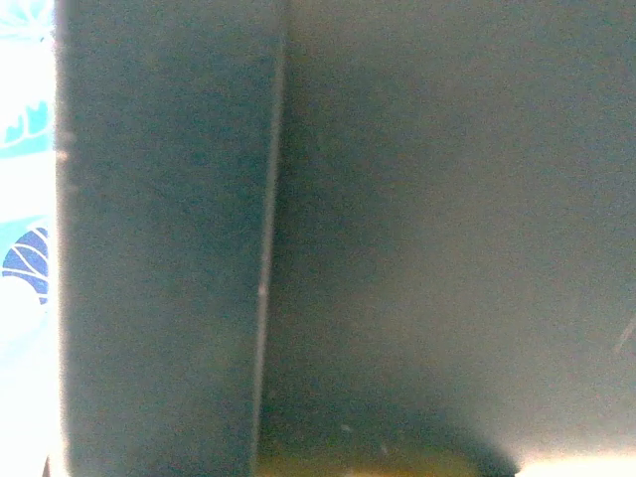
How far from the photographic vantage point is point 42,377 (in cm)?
70.0

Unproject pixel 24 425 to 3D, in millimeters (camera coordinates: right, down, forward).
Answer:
(-519, 333, 688)

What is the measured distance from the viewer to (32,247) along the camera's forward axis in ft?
2.34

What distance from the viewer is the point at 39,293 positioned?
0.71 m

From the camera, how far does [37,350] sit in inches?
27.64

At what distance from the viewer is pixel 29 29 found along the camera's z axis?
0.59 metres

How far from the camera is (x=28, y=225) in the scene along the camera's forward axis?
713 mm

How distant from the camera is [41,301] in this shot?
711 mm

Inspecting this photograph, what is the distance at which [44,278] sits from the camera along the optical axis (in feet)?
2.34

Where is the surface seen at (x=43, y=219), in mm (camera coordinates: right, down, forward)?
(-507, -36, 718)

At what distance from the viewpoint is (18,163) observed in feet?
2.33
